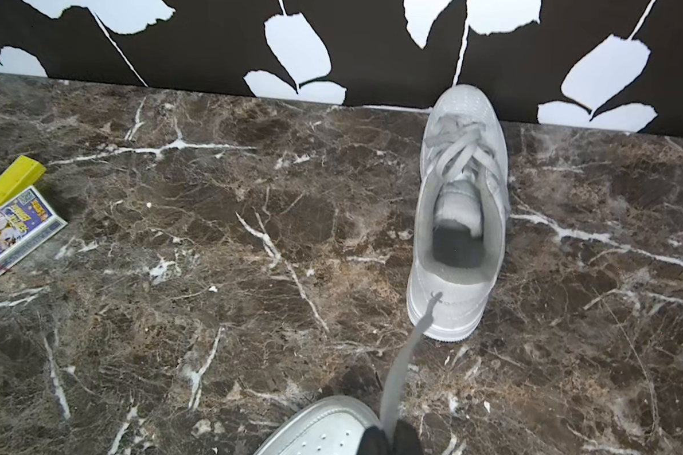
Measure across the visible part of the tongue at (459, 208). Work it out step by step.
True size ≈ 4.4 cm
Opposite edges: (434, 208), (481, 208)
Apparent size = 481 - 434 = 47 px
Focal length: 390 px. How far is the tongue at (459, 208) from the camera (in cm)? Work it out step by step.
Depth = focal length · true size / apparent size = 390 · 4.4 / 47 = 36.5 cm
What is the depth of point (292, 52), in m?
0.478
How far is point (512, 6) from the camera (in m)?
0.397
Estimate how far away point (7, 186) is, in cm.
44.3
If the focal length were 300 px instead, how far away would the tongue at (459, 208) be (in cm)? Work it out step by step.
Depth = focal length · true size / apparent size = 300 · 4.4 / 47 = 28.1 cm
